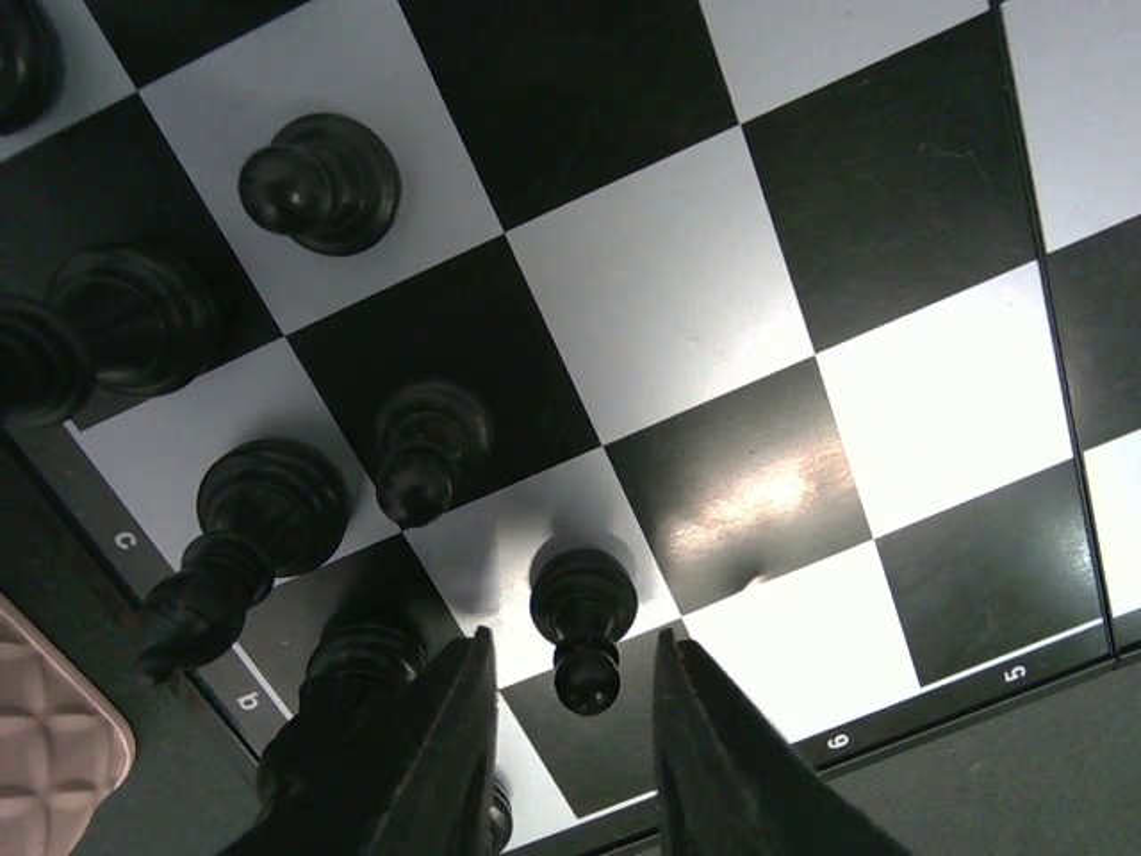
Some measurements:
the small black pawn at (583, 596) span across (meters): 0.012
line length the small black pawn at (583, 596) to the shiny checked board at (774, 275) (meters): 0.050
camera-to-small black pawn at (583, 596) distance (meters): 0.097
